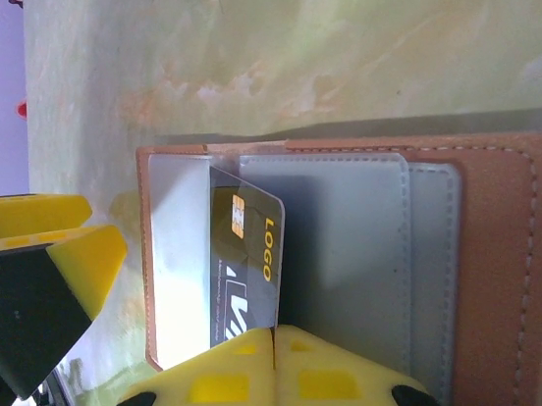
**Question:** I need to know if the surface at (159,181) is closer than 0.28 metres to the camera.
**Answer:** yes

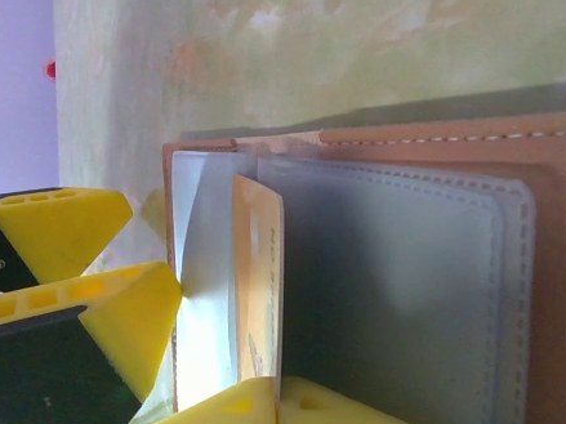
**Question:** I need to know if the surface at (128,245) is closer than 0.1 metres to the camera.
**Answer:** no

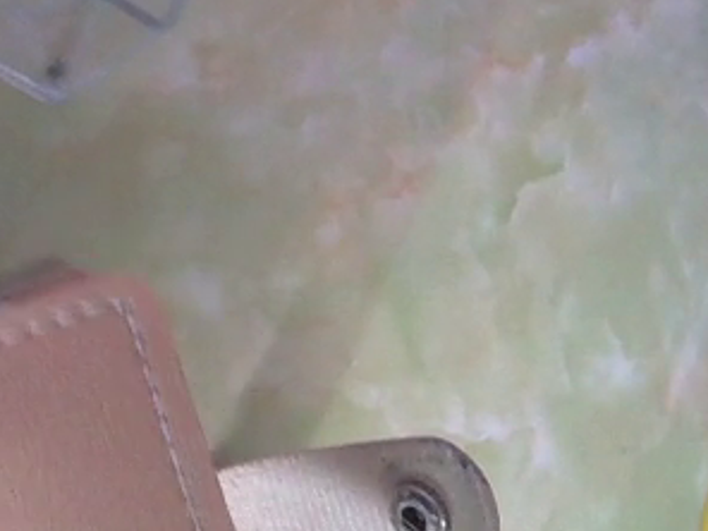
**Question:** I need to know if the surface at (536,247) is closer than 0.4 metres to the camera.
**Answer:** yes

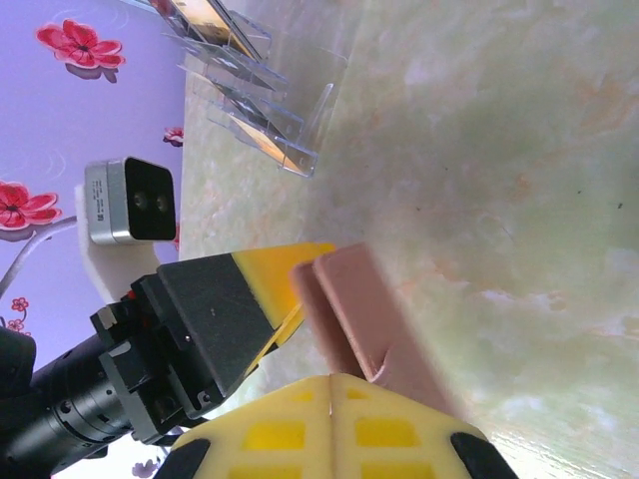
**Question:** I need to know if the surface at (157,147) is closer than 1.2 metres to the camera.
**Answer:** yes

